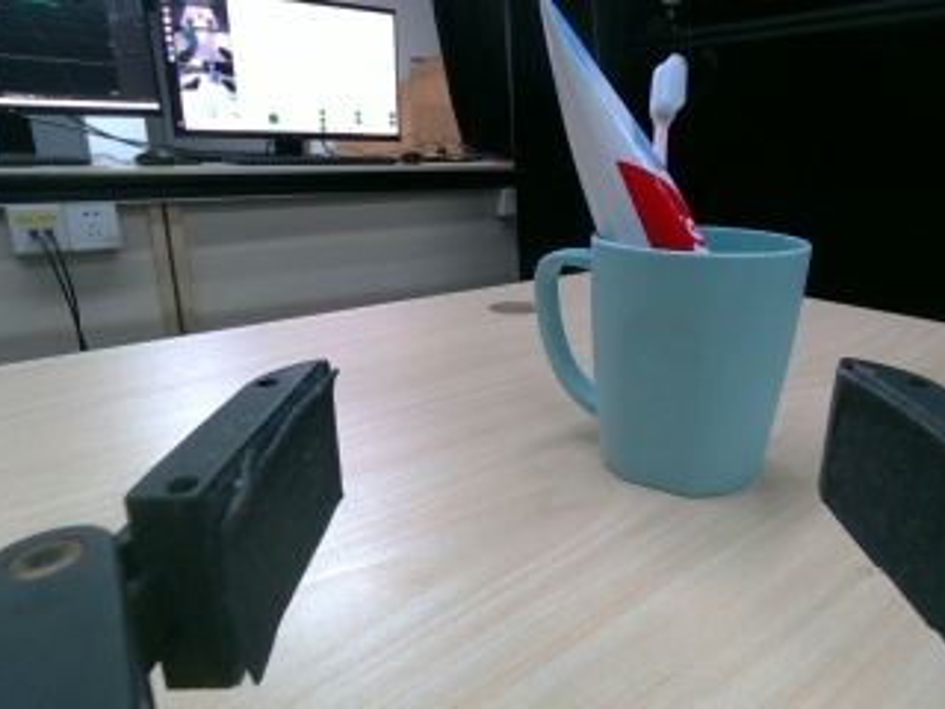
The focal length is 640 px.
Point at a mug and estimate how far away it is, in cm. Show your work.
Pixel: (689, 355)
Edge pixels: (550, 361), (787, 361)
Size in pixels = 787 − 550 = 237 px
Real size ≈ 9.9 cm
Distance = focal length × real size / size in pixels = 640 × 9.9 / 237 = 26.7 cm
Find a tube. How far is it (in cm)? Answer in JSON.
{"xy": [615, 140], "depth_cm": 26.1}
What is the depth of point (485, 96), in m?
2.02
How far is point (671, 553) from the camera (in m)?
0.23
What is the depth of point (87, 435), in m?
0.31
